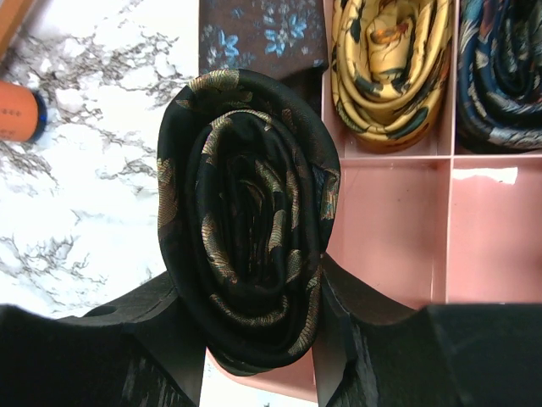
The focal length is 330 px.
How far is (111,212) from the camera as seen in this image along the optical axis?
0.314 m

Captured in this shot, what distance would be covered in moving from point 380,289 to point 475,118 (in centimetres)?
12.9

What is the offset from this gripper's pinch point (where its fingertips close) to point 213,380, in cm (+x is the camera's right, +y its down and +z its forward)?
(-4.5, 13.1, 13.4)

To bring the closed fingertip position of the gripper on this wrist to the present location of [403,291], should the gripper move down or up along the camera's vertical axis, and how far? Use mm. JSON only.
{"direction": "down", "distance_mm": 38}

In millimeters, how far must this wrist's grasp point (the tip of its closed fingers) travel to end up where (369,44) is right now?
108

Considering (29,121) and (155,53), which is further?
(29,121)

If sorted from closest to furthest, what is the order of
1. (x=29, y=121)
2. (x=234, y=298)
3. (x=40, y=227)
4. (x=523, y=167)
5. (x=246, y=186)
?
(x=234, y=298) → (x=246, y=186) → (x=523, y=167) → (x=29, y=121) → (x=40, y=227)

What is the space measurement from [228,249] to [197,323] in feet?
0.077

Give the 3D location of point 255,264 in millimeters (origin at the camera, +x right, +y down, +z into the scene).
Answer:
(-6, 19, 109)

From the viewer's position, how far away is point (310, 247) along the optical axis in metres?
0.099

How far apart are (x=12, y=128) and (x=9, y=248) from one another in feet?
0.477

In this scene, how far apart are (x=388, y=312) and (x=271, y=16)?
0.137 meters

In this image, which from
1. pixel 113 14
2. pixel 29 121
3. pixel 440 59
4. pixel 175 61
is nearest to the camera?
pixel 440 59

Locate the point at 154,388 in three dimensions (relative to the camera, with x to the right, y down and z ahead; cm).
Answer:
(-2.6, 4.0, 7.1)

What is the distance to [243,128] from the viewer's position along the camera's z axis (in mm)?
105

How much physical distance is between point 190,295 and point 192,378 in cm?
3.0

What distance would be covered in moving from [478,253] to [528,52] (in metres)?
0.112

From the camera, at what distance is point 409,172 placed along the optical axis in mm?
215

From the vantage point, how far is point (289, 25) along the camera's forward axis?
0.490 ft

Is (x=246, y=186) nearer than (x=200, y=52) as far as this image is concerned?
Yes

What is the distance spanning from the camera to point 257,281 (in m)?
0.105

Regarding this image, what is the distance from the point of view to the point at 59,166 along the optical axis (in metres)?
0.336

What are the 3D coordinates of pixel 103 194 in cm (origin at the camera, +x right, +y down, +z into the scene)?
(-16.2, -1.0, 31.6)

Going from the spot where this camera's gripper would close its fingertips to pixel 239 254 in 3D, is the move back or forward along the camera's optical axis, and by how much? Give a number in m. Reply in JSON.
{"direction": "back", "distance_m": 0.041}

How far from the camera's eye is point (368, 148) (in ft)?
0.701

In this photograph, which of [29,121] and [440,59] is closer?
[440,59]

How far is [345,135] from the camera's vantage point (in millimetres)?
214
